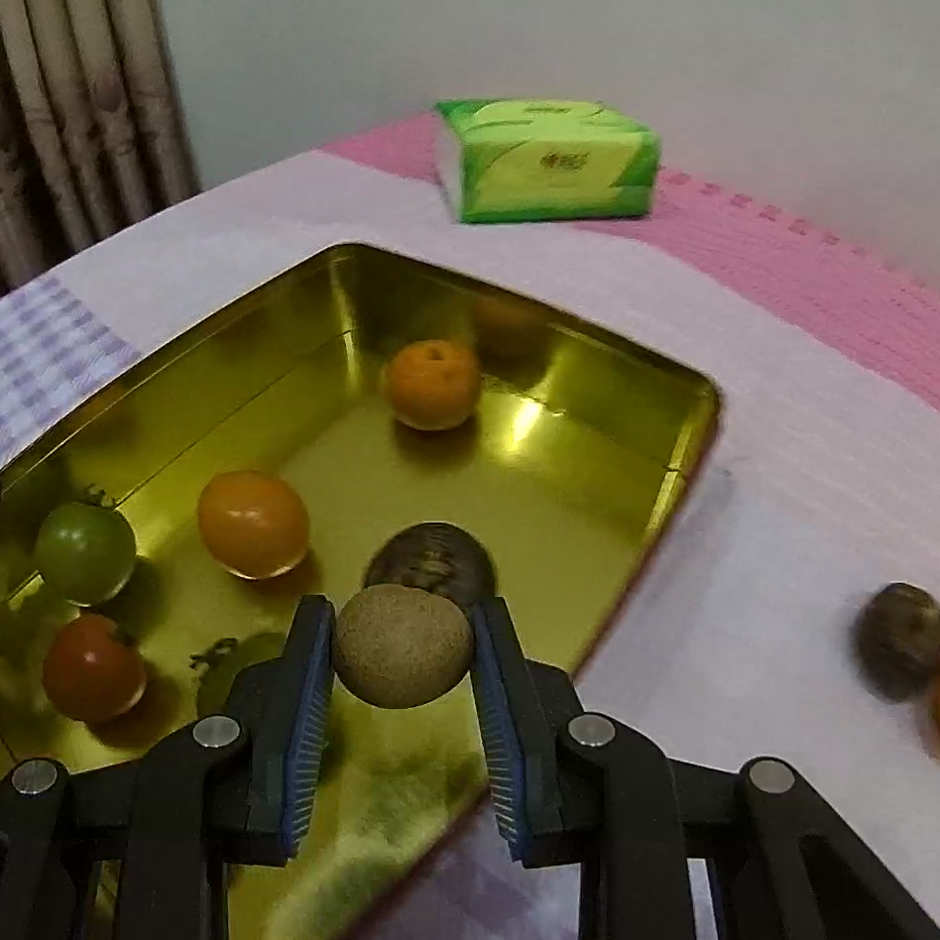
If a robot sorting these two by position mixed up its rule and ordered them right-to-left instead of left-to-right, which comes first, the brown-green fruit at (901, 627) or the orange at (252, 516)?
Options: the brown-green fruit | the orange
the brown-green fruit
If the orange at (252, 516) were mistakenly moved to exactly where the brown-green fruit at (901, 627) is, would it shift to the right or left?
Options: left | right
right
